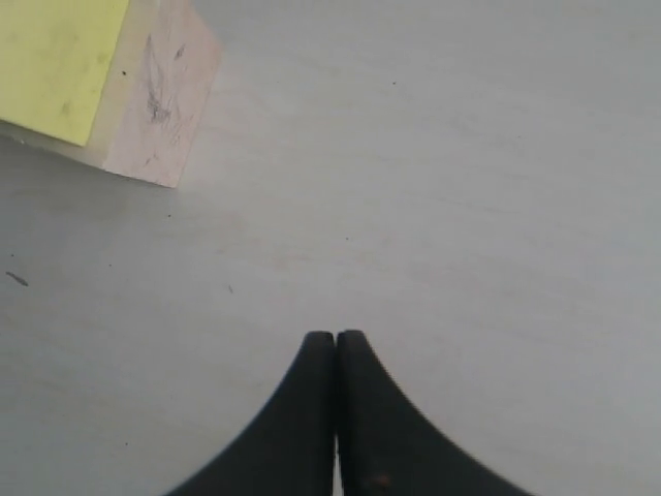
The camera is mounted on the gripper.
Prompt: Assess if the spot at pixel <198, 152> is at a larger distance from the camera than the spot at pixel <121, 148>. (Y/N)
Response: Y

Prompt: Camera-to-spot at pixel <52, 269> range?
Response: around 0.277 m

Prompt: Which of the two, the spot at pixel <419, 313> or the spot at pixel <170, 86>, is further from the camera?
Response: the spot at pixel <419, 313>

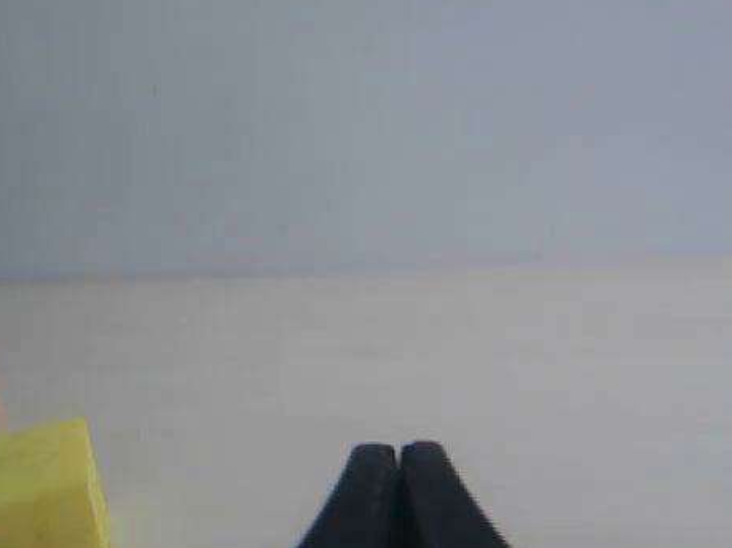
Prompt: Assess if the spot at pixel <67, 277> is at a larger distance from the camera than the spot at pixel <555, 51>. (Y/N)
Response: Y

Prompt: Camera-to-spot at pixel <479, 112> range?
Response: around 0.652 m

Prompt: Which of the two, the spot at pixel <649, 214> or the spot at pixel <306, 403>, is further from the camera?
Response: the spot at pixel <649, 214>

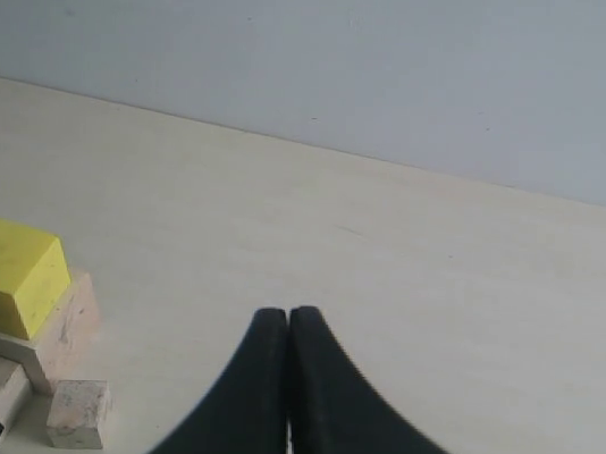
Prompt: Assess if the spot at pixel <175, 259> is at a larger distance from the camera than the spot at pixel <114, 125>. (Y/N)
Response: N

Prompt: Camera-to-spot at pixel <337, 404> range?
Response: around 0.081 m

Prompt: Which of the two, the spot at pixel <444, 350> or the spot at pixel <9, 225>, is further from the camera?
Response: the spot at pixel <444, 350>

